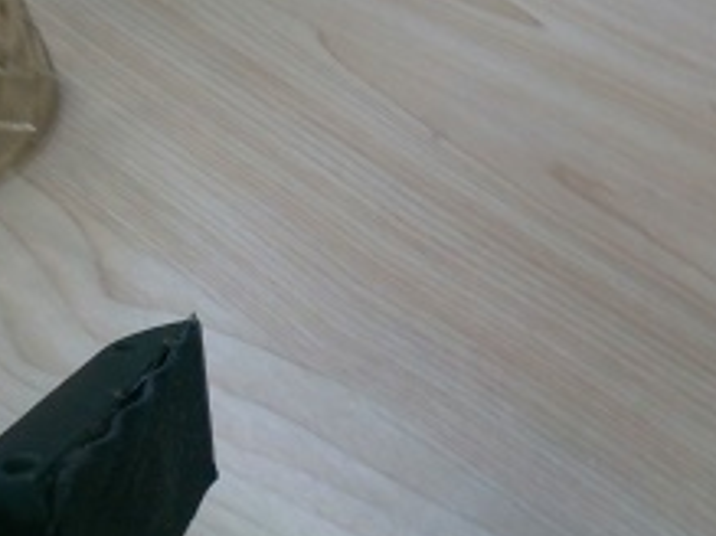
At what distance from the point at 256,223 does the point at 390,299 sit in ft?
0.143

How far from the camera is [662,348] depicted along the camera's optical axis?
0.175 meters

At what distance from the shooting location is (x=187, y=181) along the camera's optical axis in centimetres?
20.9

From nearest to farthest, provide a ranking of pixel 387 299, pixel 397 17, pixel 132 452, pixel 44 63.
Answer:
pixel 132 452 → pixel 387 299 → pixel 44 63 → pixel 397 17

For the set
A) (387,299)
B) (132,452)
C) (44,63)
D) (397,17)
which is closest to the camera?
(132,452)

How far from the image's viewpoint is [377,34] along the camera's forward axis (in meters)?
0.240

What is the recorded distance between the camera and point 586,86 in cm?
22.6

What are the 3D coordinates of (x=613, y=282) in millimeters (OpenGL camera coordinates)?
(69, -4, -186)

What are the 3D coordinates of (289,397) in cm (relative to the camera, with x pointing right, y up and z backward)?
(-1.6, -3.1, -17.2)

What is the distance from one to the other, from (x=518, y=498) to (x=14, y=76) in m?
0.168

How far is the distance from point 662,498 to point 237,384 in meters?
0.104

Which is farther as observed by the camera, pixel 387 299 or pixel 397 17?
pixel 397 17

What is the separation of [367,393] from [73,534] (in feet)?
0.359

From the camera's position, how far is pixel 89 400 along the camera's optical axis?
7.7 cm

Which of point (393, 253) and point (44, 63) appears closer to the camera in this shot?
point (393, 253)

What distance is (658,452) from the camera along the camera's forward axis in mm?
160

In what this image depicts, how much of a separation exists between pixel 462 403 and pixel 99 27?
0.172 meters

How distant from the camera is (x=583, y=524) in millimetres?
152

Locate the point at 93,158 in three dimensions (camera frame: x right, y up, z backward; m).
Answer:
(-0.075, 0.031, -0.214)

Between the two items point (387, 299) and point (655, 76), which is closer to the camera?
point (387, 299)

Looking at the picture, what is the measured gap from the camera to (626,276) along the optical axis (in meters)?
0.187

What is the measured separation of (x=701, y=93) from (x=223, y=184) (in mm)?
154

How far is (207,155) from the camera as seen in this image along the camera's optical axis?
0.214 meters
